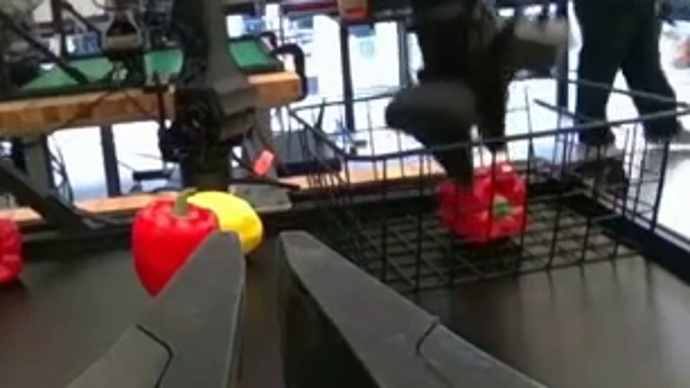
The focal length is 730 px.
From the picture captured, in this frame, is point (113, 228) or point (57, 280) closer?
point (57, 280)

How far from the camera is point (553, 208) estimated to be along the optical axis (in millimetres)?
767

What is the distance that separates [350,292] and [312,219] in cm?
68.6

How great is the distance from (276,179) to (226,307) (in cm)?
71.4

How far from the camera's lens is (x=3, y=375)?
498 mm

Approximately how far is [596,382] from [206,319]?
44.5cm

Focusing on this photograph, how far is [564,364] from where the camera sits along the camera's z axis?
499 millimetres

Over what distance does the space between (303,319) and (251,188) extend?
0.703 meters

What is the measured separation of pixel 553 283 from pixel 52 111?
1280 mm

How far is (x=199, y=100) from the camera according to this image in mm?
722

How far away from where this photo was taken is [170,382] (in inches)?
2.50

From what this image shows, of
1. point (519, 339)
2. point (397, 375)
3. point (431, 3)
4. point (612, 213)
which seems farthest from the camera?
point (612, 213)

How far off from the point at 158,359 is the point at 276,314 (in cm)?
51.7

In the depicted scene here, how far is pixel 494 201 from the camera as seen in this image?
0.681m

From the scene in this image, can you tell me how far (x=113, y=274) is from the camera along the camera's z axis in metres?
0.664

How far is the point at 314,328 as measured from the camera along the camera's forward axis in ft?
0.282

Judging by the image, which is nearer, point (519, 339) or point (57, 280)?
point (519, 339)

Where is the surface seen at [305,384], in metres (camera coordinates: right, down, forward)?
(-0.005, 0.023, 0.091)

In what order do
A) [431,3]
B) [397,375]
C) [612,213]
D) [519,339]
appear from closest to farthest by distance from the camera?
1. [397,375]
2. [519,339]
3. [431,3]
4. [612,213]

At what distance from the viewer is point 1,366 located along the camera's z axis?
0.512 metres

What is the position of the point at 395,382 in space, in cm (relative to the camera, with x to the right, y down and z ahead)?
(0.4, 1.7, 6.8)

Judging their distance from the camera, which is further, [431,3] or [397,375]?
[431,3]

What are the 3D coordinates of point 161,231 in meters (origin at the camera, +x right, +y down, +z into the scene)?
(-0.151, 0.031, 0.592)
